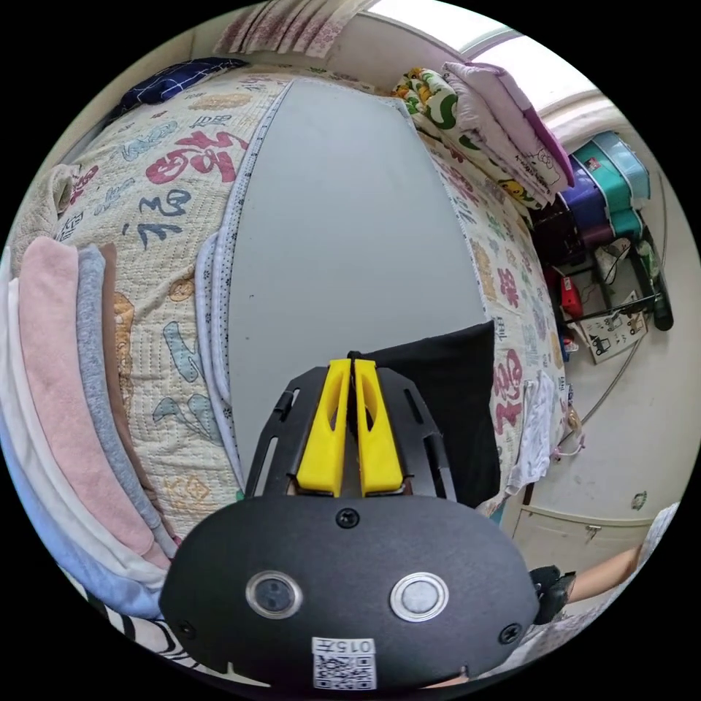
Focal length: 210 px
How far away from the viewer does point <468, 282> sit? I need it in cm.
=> 52.4 cm.
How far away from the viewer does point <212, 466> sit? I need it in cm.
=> 25.1 cm.
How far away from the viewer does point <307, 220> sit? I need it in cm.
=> 33.1 cm.
